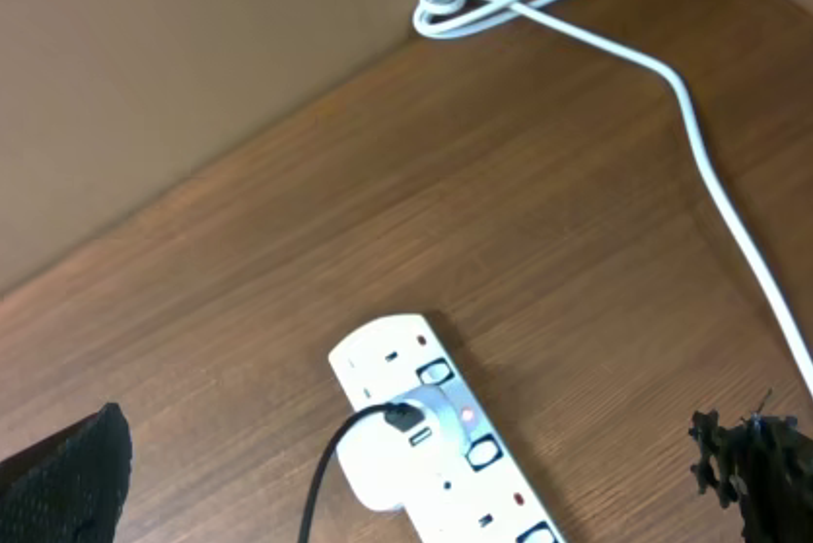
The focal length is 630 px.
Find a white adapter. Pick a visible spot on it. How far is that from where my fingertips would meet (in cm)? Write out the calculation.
Where the fingertips would meet: pixel (432, 446), depth ≈ 9.5 cm
White adapter: pixel (436, 470), depth ≈ 33.2 cm
Ahead = object depth - fingertip depth = 33.2 - 9.5 = 23.7 cm
Right of the fingertips ≈ 0.2 cm
Down from the fingertips ≈ 10.0 cm
Distance = sqrt(ahead^2 + right^2 + down^2) = sqrt(23.7^2 + 0.2^2 + 10.0^2) = 25.7 cm
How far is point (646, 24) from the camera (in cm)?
50.2
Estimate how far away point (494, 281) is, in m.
0.428
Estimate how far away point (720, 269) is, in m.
0.402
